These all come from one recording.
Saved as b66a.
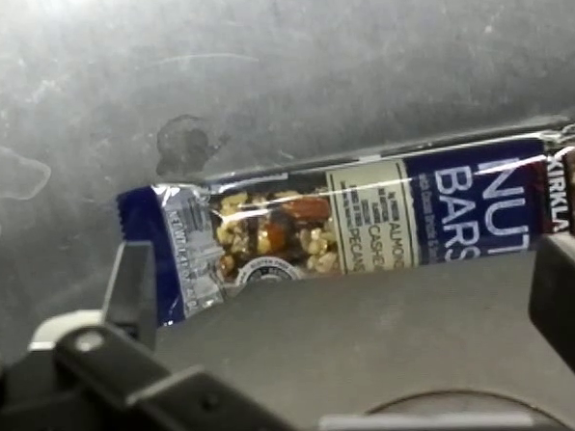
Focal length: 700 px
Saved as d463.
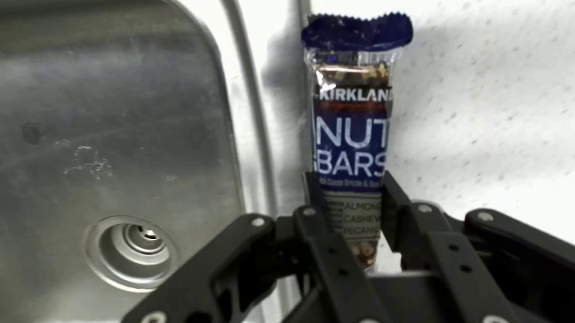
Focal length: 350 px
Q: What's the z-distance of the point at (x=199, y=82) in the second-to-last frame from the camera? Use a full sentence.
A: The distance between the lens and the point at (x=199, y=82) in the second-to-last frame is 22.3 centimetres.
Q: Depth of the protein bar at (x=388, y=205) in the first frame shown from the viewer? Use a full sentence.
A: The range from the camera to the protein bar at (x=388, y=205) in the first frame shown is 21.6 centimetres.
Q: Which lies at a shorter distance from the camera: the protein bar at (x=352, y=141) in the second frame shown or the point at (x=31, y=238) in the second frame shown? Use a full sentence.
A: When the protein bar at (x=352, y=141) in the second frame shown and the point at (x=31, y=238) in the second frame shown are compared by distance to the camera, the closer is the protein bar at (x=352, y=141) in the second frame shown.
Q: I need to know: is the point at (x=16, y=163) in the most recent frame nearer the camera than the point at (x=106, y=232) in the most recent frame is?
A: Yep.
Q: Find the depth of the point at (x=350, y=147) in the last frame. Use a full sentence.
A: In camera coordinates, the point at (x=350, y=147) in the last frame has a depth of 14.6 centimetres.
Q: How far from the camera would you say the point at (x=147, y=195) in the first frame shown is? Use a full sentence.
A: Looking through the camera, the point at (x=147, y=195) in the first frame shown is about 22.6 centimetres away.
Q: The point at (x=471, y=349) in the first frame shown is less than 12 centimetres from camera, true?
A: Nope.
